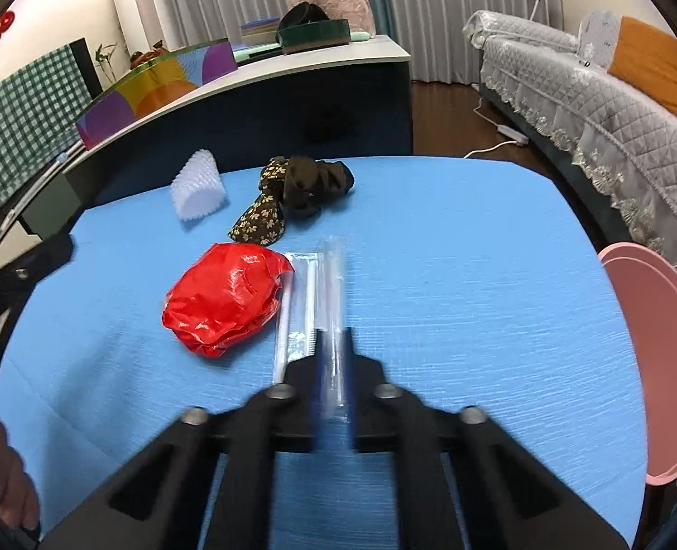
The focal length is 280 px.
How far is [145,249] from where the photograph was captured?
0.729ft

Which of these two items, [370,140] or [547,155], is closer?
[370,140]

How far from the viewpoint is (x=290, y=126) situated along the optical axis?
0.237m

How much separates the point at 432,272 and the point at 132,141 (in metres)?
0.374

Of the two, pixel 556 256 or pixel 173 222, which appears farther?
pixel 173 222

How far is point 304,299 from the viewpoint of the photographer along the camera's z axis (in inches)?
6.11

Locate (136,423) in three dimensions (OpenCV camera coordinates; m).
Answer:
(-0.120, 0.089, 0.116)

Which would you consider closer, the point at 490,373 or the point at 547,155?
the point at 490,373

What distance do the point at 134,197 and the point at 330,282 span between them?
0.352 metres

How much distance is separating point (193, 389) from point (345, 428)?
0.085 m

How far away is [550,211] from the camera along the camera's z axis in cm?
17.3

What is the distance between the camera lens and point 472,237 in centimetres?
16.7

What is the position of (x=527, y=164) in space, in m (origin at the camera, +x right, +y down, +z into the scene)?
(0.659, -0.381, 0.748)

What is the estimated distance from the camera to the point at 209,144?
0.257 m

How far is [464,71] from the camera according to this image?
4.697 feet

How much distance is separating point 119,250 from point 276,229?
0.200 m

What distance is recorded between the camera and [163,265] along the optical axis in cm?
20.1
